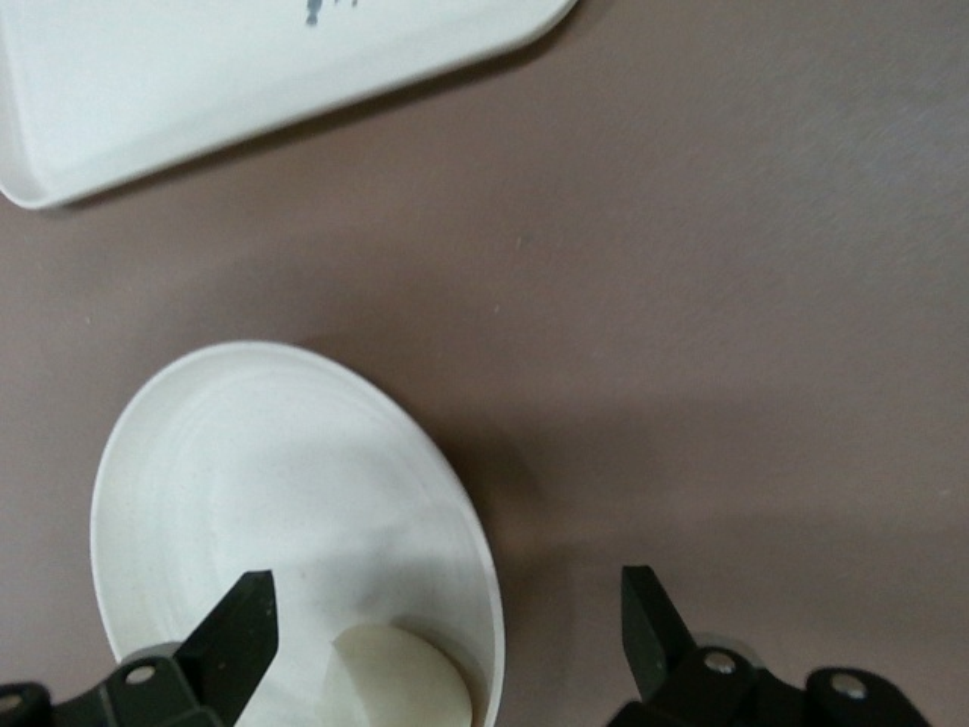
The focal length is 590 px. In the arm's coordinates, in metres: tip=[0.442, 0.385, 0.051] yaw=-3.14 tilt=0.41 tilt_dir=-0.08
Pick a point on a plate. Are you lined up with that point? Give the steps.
Plate: at (258, 458)
Going straight down, the gripper lands at: (510, 522)
Error right in the picture ≈ -0.101 m
Error up in the picture ≈ 0.018 m
Picture right, in the arm's axes = (cos(yaw), sin(yaw)) = (cos(-3.14), sin(-3.14)) = (-1.000, -0.002)
Picture up, in the arm's axes = (-sin(yaw), cos(yaw)) = (0.002, -1.000)
Move = error right × picture right + error up × picture up = -0.101 × (-1.000, -0.002) + 0.018 × (0.002, -1.000) = (0.101, -0.018) m
Goal = tip + move = (0.442, 0.385) + (0.101, -0.018) = (0.543, 0.367) m
Distance to move = √(0.101² + (-0.018)²) = 0.103 m
Lined up (within 0.02 m)? 0.103 ≥ 0.02, so no
